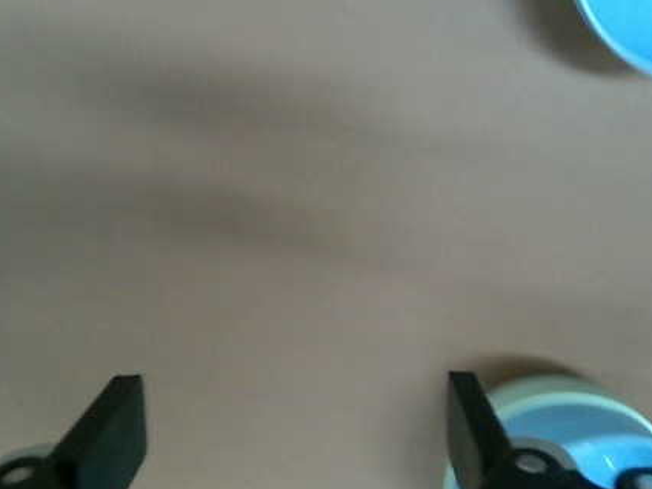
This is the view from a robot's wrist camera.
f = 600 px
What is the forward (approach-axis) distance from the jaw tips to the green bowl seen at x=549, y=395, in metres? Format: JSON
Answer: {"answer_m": 0.170}
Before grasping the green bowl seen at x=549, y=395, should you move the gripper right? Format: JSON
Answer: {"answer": true}
